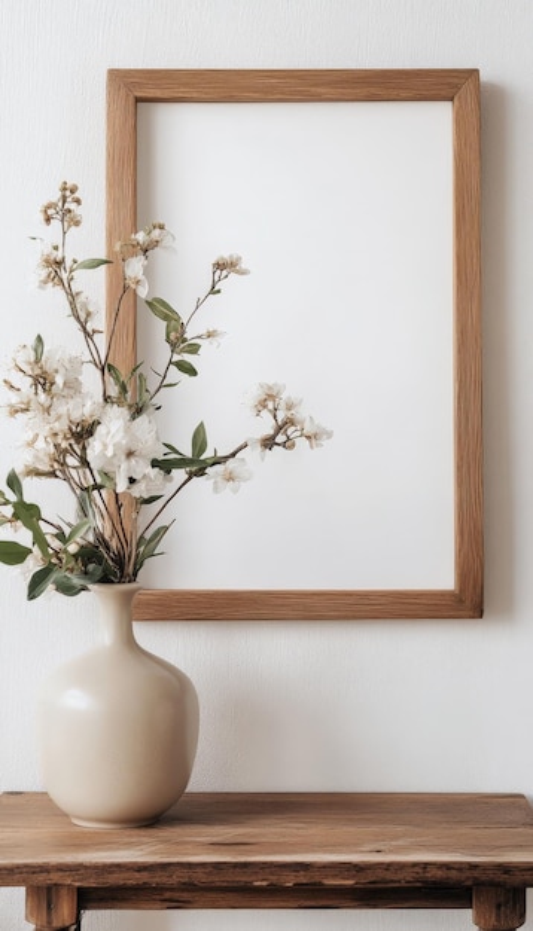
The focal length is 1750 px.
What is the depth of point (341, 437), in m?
1.970
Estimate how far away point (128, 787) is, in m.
1.777
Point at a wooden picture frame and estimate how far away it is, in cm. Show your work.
Pixel: (460, 311)
Opposite edges: (277, 70), (384, 614)
Span in pixels = √((384 − 277)² + (614 − 70)²) = 554 px
Physical span ≈ 62.1 cm
Distance from the camera = focal length × physical span / span in pixels = 1750 × 62.1 / 554 = 196.2 cm
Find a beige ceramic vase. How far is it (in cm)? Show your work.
Pixel: (116, 726)
Opposite edges: (110, 827), (122, 586)
Span in pixels = √((122 − 110)² + (827 − 586)²) = 241 px
Physical span ≈ 24.6 cm
Distance from the camera = focal length × physical span / span in pixels = 1750 × 24.6 / 241 = 178.6 cm
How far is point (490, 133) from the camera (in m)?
1.989
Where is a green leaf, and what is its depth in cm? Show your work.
Pixel: (32, 524)
Opposite edges: (20, 501), (48, 555)
Span in pixels = √((48 − 20)² + (555 − 501)²) = 61 px
Physical span ≈ 6.1 cm
Distance from the camera = focal length × physical span / span in pixels = 1750 × 6.1 / 61 = 175.0 cm
